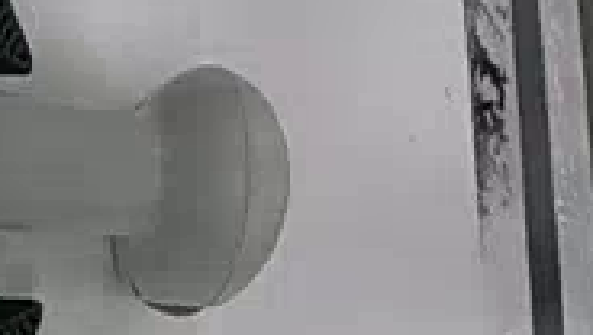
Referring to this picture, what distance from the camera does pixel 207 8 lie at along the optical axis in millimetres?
281

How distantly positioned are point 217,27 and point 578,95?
130.70 inches

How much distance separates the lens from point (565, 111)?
123.52 inches

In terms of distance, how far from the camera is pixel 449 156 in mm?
432

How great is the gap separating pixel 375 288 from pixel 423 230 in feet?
0.196

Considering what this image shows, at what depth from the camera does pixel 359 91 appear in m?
0.360

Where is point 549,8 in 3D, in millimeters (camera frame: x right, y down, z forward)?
(1098, -695, 3118)

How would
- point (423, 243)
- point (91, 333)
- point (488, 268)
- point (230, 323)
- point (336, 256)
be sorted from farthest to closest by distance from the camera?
point (488, 268) → point (423, 243) → point (336, 256) → point (230, 323) → point (91, 333)

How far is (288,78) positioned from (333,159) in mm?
46

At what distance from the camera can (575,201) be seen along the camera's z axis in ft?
10.152

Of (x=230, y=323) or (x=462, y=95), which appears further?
(x=462, y=95)

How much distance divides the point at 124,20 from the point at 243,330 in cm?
12.6

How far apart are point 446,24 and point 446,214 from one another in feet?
0.401

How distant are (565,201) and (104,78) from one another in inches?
118.28

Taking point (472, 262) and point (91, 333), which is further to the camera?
point (472, 262)

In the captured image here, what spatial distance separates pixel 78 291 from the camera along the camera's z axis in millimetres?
219

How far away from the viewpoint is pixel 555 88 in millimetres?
3065

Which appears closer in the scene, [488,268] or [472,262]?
[472,262]

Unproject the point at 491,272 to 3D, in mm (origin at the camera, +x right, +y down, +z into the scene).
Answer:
(634, 343, 2312)

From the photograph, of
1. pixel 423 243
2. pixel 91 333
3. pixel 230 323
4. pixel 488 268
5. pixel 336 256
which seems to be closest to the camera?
pixel 91 333

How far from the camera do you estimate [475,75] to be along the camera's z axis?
7.853 ft

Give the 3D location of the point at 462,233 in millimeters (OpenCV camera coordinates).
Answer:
(101, 41, 433)

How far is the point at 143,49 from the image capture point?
0.828 feet
